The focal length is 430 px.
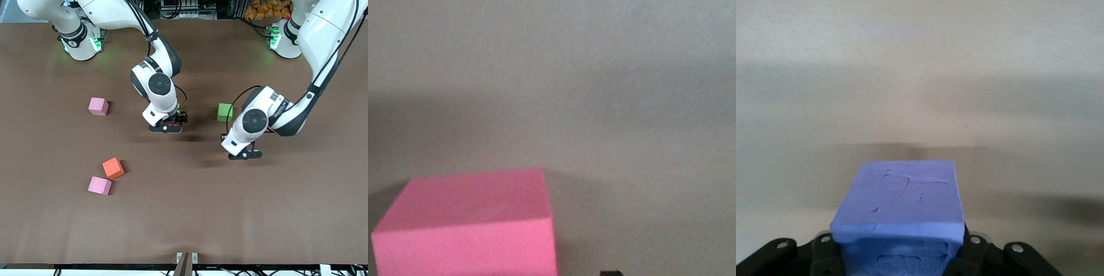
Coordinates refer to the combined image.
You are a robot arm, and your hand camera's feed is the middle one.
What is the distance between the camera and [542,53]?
0.184 meters

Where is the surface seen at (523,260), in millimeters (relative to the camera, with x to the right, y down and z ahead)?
(-9, 38, 135)

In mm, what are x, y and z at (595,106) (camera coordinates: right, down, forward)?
(18, -14, 191)

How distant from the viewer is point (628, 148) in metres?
0.196

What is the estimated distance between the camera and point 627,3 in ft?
0.603

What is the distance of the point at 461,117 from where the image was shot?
0.186 m

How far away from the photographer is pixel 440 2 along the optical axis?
176 mm

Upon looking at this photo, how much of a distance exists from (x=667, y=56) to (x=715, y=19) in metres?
0.025

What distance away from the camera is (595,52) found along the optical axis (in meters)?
0.186

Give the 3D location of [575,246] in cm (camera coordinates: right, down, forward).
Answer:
(1.0, 5.0, 20.3)

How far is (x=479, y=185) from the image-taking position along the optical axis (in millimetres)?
174

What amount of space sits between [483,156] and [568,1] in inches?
3.00

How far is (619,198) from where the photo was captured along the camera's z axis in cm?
20.1

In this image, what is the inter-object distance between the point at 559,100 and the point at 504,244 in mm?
76

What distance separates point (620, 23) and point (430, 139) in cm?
9.6

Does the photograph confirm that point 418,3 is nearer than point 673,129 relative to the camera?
Yes

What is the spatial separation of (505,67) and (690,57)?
3.15 inches

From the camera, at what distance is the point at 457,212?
14.6cm

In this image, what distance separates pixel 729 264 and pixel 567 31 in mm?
132
